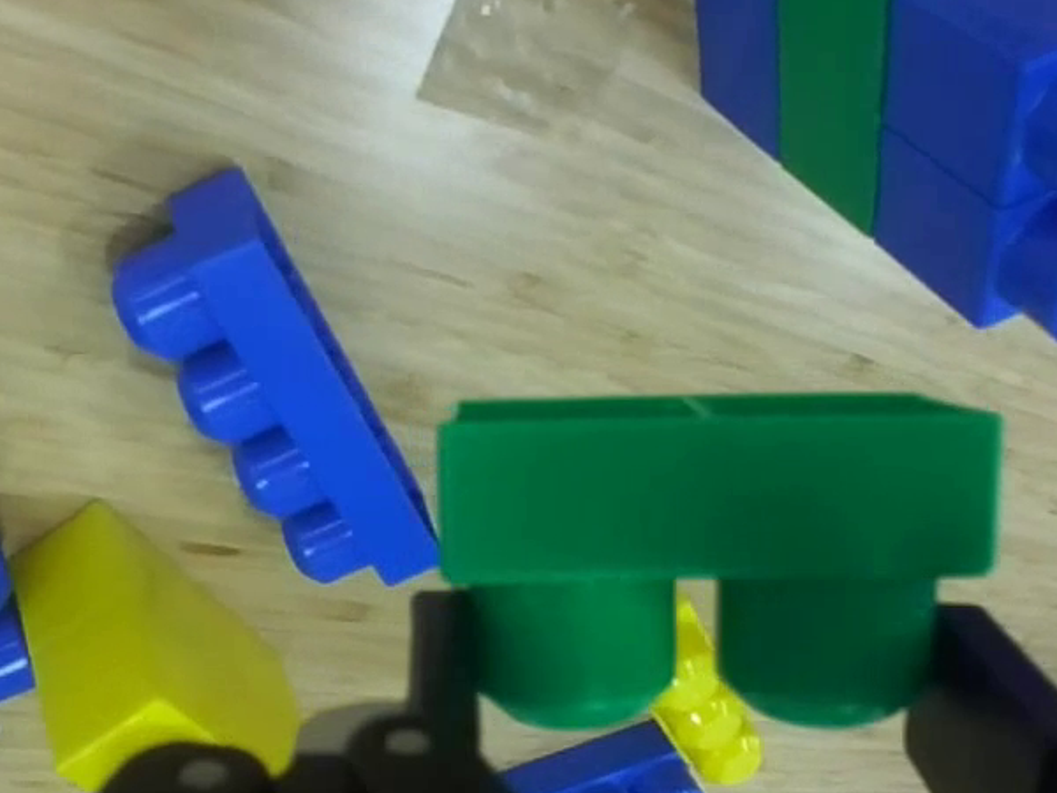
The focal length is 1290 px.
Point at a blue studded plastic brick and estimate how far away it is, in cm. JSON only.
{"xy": [208, 295], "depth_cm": 28.6}
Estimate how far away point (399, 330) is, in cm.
35.2
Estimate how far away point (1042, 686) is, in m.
0.141
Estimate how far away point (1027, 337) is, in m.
0.462
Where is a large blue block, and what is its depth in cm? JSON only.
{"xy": [740, 97], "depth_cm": 32.1}
